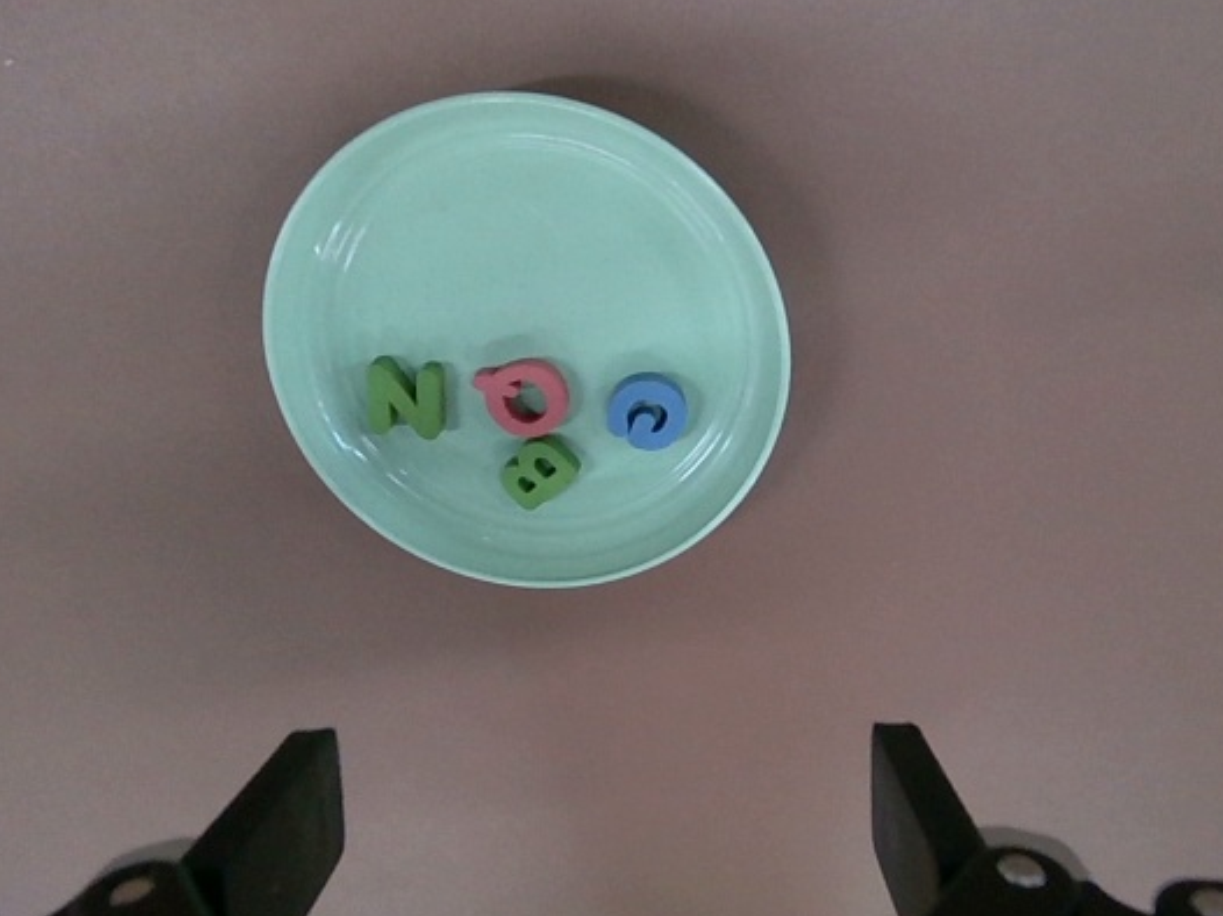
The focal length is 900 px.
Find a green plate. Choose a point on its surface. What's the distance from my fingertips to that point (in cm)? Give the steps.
Where the fingertips would meet: pixel (606, 740), depth ~ 16.4 cm
Green plate: pixel (491, 229), depth ~ 33.8 cm
Ahead = object depth - fingertip depth = 33.8 - 16.4 = 17.4 cm
Right of the fingertips ~ -5.4 cm
Down from the fingertips ~ -12.9 cm
Total distance = sqrt(ahead**2 + right**2 + down**2) = sqrt(17.4**2 + (-5.4)**2 + (-12.9)**2) = 22.3 cm
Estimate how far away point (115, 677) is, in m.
0.456
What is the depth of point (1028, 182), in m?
0.321
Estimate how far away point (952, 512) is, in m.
0.380
